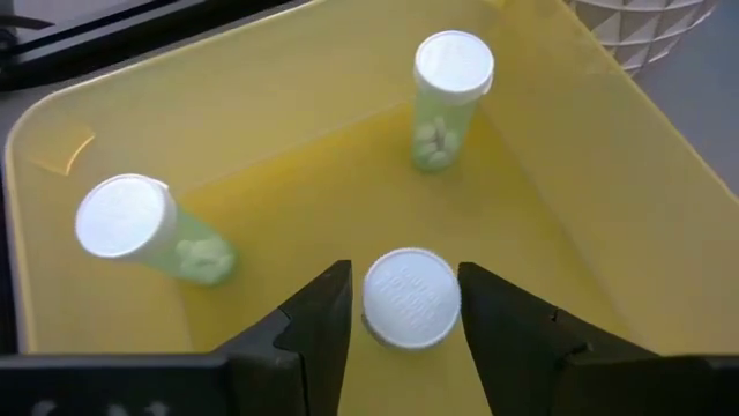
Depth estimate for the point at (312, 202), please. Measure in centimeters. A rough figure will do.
about 18 centimeters
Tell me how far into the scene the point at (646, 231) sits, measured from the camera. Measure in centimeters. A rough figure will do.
about 13 centimeters
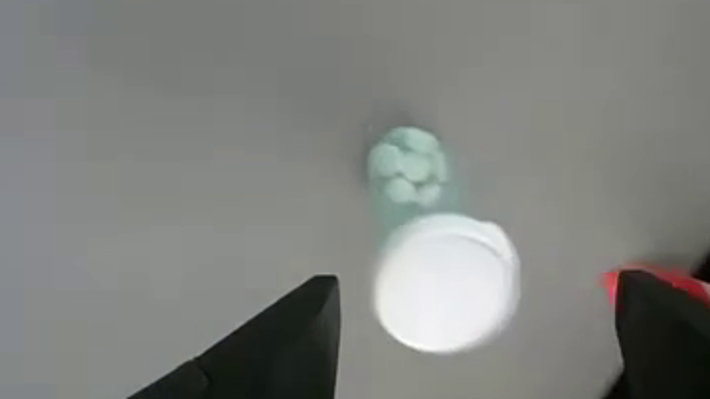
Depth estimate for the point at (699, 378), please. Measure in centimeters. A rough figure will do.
about 8 centimeters
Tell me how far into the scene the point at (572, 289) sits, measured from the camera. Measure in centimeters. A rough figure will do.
about 18 centimeters
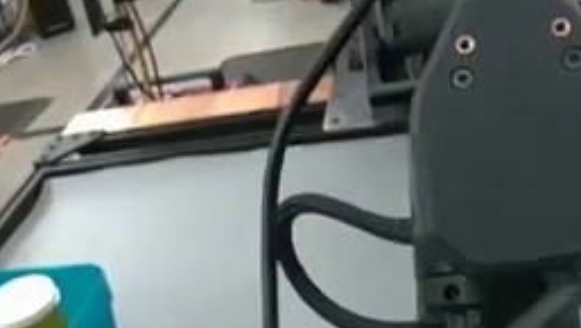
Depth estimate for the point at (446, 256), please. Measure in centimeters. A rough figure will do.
about 19 centimeters
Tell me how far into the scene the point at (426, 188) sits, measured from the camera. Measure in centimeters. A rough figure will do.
about 19 centimeters
